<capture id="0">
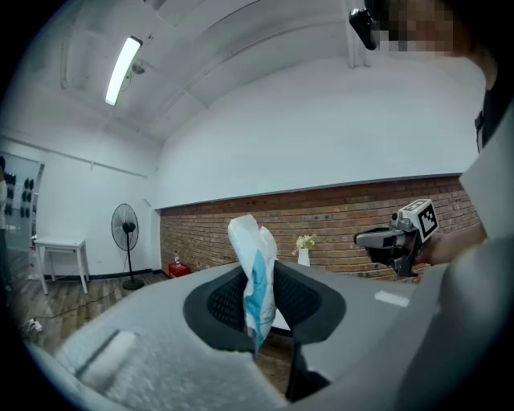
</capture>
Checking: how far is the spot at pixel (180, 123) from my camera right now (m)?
around 2.02 m

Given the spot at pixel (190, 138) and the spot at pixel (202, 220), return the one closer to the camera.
the spot at pixel (202, 220)

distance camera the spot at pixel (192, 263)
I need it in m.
around 1.57 m

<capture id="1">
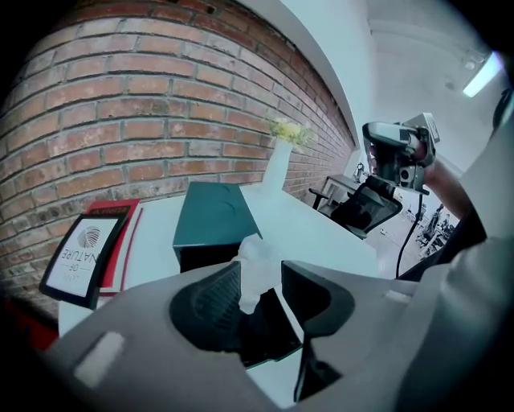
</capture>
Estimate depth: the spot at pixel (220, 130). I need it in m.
around 0.37 m

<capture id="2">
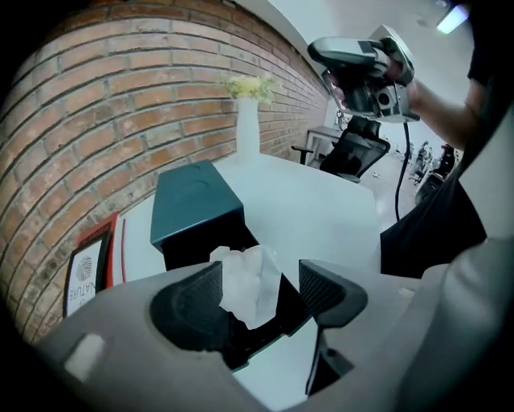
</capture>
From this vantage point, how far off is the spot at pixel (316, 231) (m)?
around 0.24 m

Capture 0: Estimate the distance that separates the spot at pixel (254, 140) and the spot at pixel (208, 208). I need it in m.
around 1.02 m

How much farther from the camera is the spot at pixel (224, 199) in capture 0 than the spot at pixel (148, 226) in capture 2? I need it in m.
1.03 m

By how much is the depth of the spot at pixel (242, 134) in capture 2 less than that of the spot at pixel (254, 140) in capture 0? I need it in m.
0.72 m

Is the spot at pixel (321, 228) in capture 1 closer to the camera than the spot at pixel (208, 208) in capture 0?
yes

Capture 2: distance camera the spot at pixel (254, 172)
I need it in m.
around 0.42 m

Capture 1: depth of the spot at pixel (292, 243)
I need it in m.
around 0.32 m

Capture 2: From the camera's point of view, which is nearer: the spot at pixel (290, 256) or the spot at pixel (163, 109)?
the spot at pixel (290, 256)

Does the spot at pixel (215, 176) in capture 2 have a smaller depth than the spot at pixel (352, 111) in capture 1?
yes

